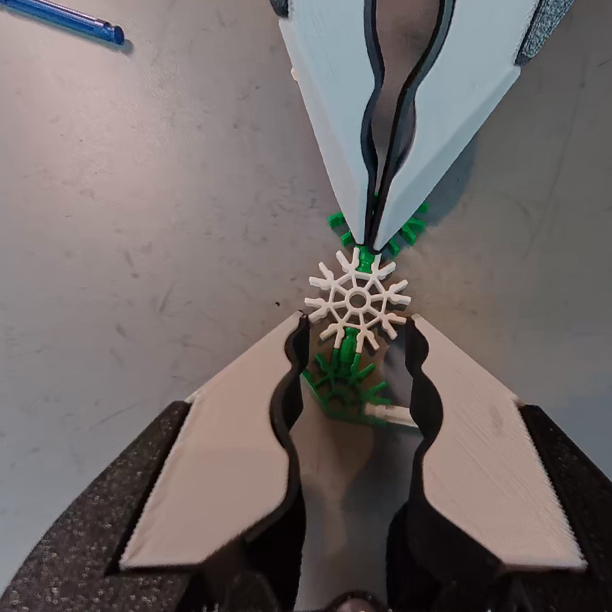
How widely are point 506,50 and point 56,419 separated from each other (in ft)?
0.59

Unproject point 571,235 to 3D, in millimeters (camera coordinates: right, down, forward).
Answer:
(104, -27, 152)

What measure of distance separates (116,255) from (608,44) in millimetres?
215

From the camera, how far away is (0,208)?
18.1 cm

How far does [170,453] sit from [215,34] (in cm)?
17.4

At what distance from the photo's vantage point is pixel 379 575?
0.427 ft

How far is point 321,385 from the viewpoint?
0.15 m

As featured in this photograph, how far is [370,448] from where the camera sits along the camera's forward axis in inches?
5.59

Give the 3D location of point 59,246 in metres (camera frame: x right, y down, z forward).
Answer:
(-0.090, -0.020, 0.175)

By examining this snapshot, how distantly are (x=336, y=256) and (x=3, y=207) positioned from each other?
12.8cm

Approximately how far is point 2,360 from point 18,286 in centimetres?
2.8

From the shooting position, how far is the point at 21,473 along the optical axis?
0.507 feet

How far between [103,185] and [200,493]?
14.4 centimetres

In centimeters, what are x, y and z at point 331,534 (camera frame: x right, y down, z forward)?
(1.0, 8.2, 13.6)

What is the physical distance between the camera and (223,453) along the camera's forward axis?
0.08 m

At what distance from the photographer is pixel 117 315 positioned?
0.544ft

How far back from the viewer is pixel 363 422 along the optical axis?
0.464 feet

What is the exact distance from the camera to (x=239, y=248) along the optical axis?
0.17 meters
